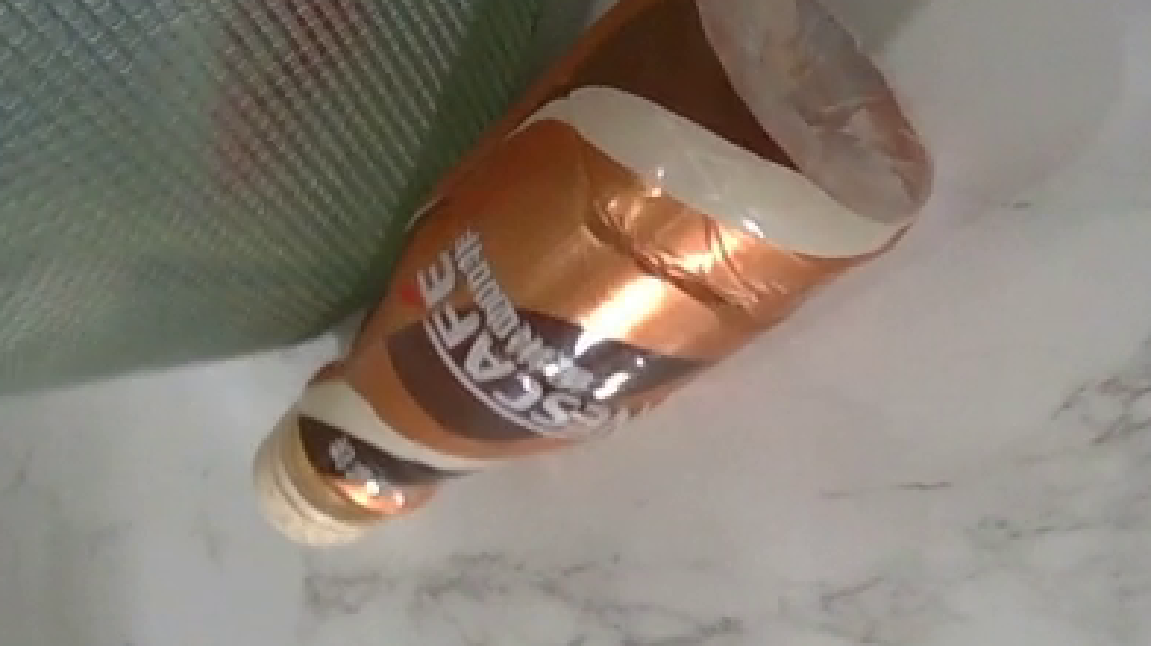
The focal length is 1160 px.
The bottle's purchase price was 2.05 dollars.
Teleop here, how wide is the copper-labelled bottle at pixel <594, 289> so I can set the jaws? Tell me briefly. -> I'd estimate 5 cm.
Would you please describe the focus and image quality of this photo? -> The photo is rather soft and blurry, with bright glare on the shiny wrapping.
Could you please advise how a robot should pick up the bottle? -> Grip it gently around the middle of its body, as it is lying on its side and could roll.
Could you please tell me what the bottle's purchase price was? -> The bottle's purchase price was 2.05 dollars.
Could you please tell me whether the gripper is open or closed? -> Can't tell; no gripper is visible.
